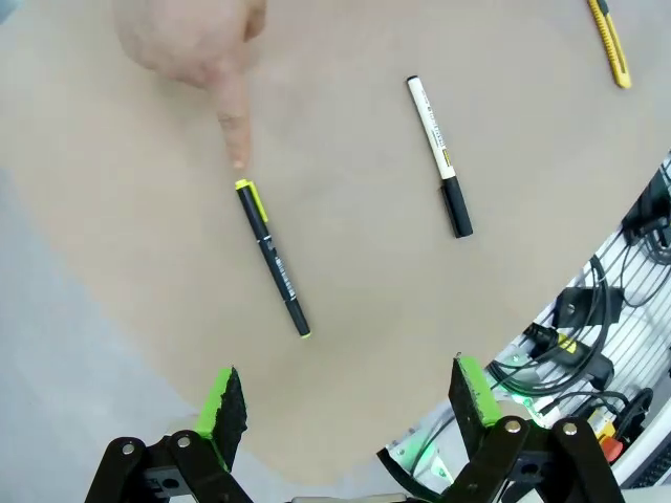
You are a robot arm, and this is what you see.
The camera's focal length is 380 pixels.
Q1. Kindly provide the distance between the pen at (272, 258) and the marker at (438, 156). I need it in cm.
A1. 15.4

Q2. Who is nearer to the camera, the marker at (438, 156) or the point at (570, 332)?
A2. marker at (438, 156)

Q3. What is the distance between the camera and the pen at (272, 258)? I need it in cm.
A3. 28.6

